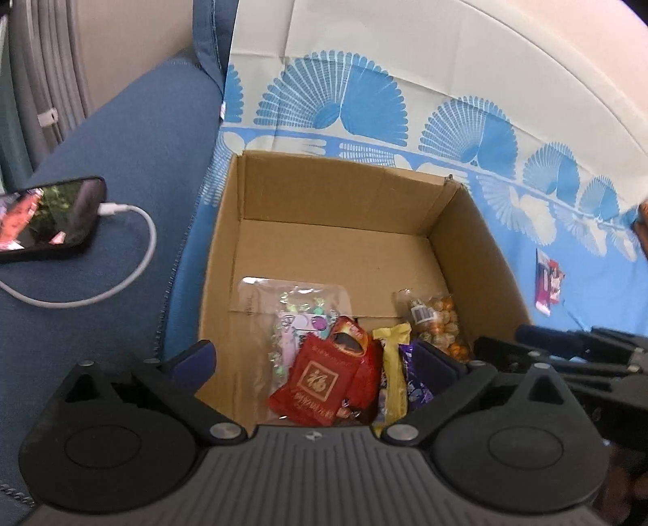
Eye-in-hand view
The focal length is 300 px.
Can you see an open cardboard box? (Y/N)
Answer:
Y
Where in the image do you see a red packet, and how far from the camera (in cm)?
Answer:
(x=318, y=378), 24.8 cm
